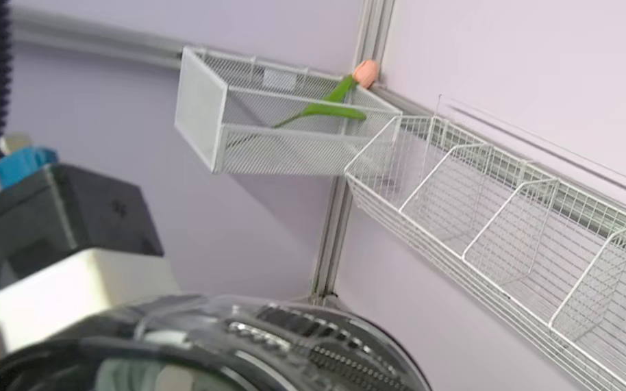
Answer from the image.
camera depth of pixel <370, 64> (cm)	79
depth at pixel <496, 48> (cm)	59
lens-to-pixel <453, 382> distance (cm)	68
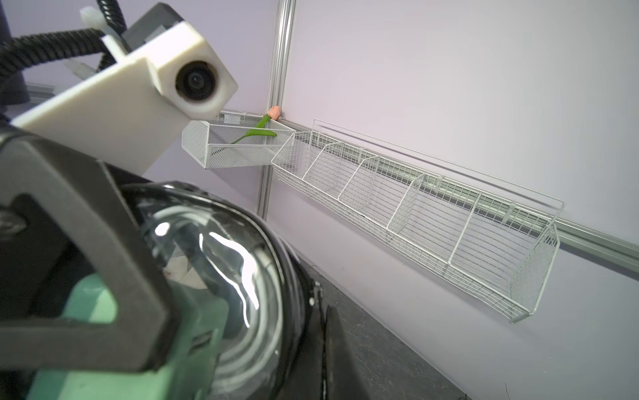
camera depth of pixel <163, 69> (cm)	8
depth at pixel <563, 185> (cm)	36
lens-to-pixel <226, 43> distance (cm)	60
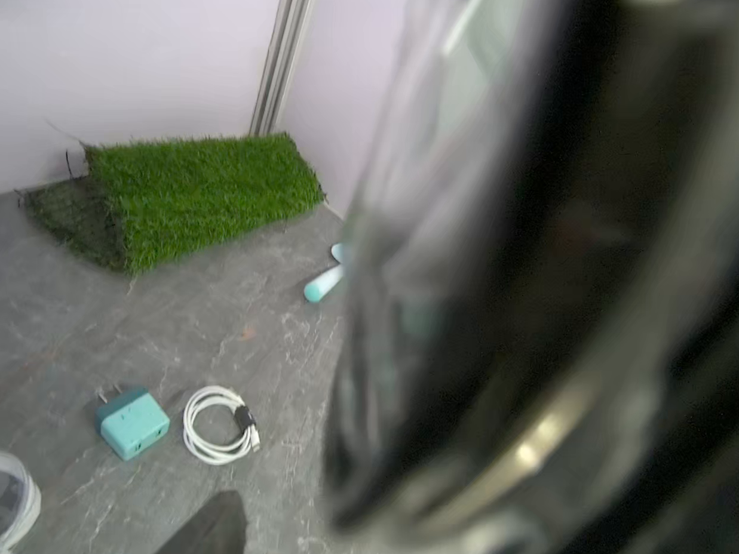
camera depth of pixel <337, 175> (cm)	78
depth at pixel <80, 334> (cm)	42
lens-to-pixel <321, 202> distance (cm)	75
